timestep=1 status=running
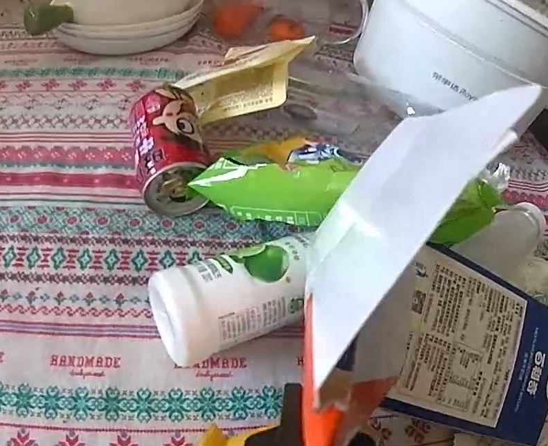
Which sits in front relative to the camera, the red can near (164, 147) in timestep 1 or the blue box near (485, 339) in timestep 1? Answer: blue box
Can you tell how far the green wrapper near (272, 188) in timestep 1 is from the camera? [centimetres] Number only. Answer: 22.6
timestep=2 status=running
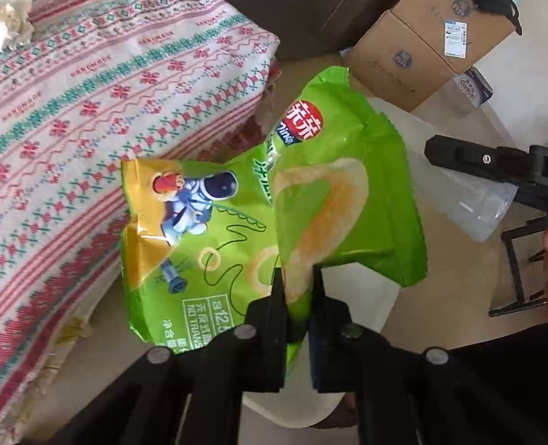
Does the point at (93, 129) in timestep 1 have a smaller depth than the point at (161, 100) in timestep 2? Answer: No.
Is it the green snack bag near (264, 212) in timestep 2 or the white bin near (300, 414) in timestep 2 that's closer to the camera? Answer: green snack bag
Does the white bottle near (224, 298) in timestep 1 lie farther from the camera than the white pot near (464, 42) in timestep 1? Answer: No.
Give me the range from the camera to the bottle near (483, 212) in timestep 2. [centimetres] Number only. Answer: 13.2
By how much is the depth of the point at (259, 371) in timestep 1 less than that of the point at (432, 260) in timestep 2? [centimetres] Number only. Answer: 50.0
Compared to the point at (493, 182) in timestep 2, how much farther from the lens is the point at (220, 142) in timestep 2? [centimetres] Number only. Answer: 8.9
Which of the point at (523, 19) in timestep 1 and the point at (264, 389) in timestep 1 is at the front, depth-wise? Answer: point at (264, 389) in timestep 1
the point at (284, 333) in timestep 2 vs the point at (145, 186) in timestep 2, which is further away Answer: point at (145, 186) in timestep 2
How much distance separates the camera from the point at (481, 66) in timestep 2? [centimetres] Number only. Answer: 148.9
